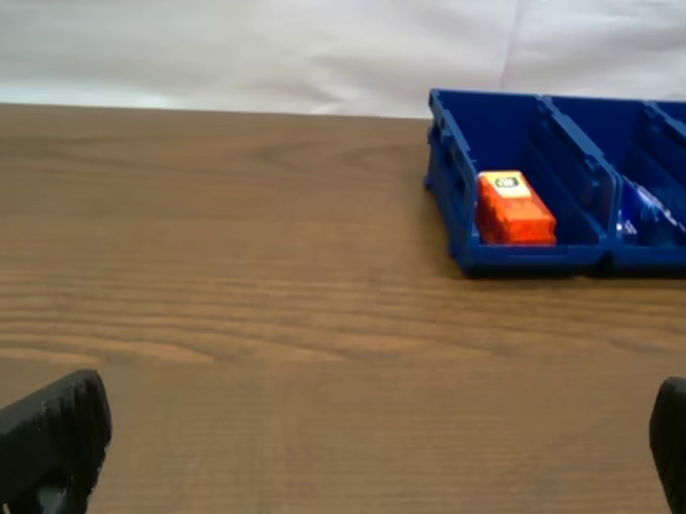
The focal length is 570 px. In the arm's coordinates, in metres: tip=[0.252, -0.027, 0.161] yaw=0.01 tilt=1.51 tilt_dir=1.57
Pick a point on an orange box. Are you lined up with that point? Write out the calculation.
Orange box: pixel (516, 221)
Spot straight below the gripper: below the picture
Error right in the picture ≈ 0.096 m
Error up in the picture ≈ 0.268 m
Picture right, in the arm's axes = (cos(yaw), sin(yaw)) = (cos(0.01), sin(0.01)) = (1.000, 0.010)
Picture up, in the arm's axes = (-sin(yaw), cos(yaw)) = (-0.010, 1.000)
Move = error right × picture right + error up × picture up = 0.096 × (1.000, 0.010) + 0.268 × (-0.010, 1.000) = (0.093, 0.269) m
New position = tip + move = (0.252, -0.027) + (0.093, 0.269) = (0.345, 0.242) m
Distance to move = √(0.093² + 0.269²) = 0.285 m
Lined up (within 0.02 m)? 0.285 ≥ 0.02, so no
